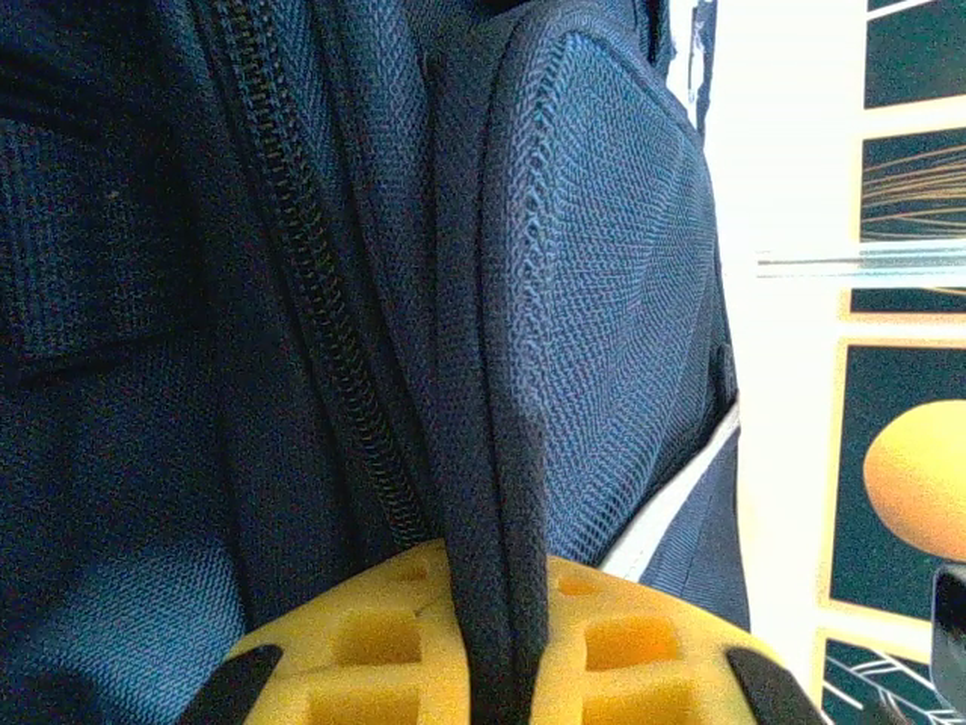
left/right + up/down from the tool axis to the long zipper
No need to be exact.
1 inch left; 3 inches up
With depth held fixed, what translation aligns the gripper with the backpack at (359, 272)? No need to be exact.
1 inch left; 2 inches up
